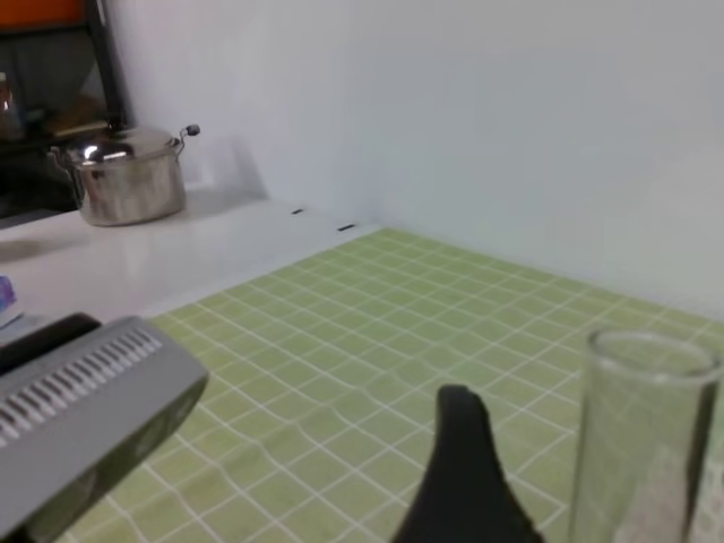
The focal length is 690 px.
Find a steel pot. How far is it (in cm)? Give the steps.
Location: (127, 180)
Edges: (125, 130), (132, 223)
Size in pixels = √((132 − 125)² + (223 − 130)²) = 93 px
Actual size ≈ 17.8 cm
Distance = focal length × actual size / size in pixels = 690 × 17.8 / 93 = 132.1 cm
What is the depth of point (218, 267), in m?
1.021
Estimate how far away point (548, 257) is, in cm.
89.3
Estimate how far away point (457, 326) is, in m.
0.778
